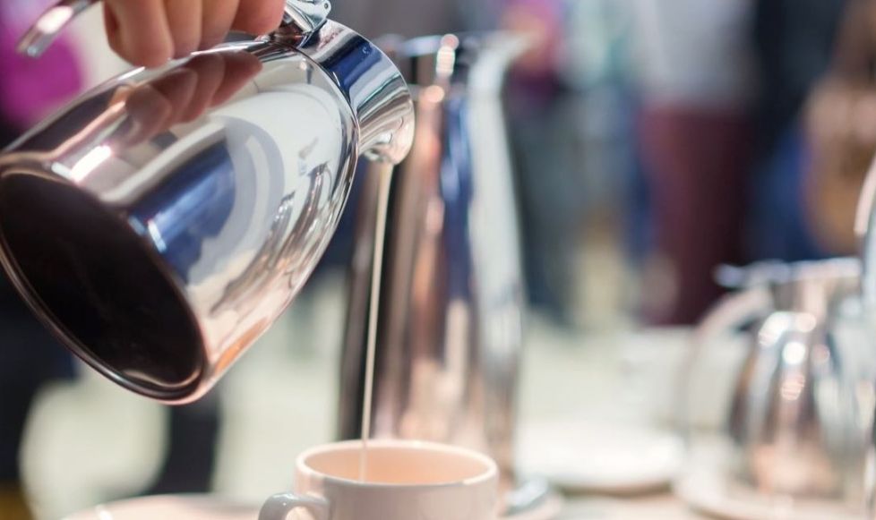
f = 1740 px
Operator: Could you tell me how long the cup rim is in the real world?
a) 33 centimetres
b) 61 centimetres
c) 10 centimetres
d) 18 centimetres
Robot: c
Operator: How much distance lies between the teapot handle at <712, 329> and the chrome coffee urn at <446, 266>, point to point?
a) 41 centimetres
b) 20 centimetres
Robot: b
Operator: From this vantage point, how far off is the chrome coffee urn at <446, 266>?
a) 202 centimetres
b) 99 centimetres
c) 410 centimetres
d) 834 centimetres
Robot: b
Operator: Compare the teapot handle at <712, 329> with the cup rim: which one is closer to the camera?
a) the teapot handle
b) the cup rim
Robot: b
